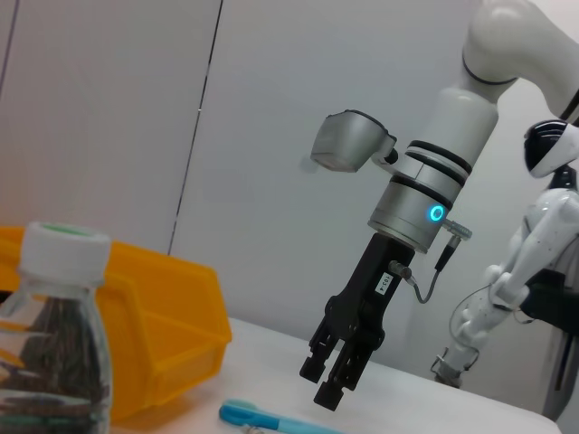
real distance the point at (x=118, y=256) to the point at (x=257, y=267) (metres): 0.347
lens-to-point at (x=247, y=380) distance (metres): 0.609
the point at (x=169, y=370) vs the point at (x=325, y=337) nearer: point at (x=169, y=370)
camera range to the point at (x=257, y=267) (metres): 0.893
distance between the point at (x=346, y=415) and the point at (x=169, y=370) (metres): 0.223
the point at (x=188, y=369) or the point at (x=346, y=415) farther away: point at (x=346, y=415)
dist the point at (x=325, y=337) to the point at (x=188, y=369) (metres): 0.153
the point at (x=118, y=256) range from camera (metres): 0.574
